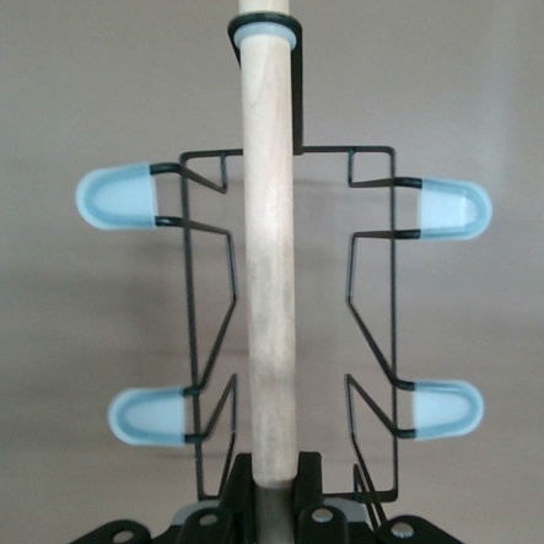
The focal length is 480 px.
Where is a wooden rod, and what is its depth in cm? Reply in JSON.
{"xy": [264, 52], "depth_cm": 12.7}
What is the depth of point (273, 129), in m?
0.129
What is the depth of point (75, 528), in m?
0.418
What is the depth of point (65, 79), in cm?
36.6
